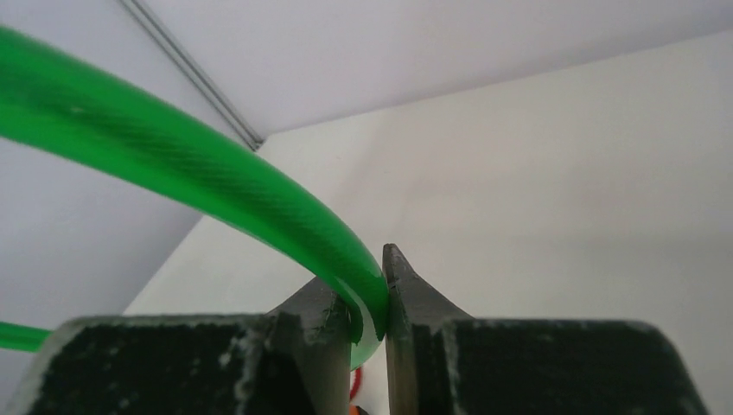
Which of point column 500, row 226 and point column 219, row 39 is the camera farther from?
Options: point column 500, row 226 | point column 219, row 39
point column 219, row 39
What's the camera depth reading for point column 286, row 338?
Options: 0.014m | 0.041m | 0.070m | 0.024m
0.041m
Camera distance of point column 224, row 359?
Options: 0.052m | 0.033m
0.033m
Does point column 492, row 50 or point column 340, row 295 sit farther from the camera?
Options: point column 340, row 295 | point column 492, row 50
point column 492, row 50
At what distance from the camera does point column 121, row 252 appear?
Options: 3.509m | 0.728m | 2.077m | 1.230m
0.728m
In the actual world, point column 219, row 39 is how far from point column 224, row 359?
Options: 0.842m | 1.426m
0.842m
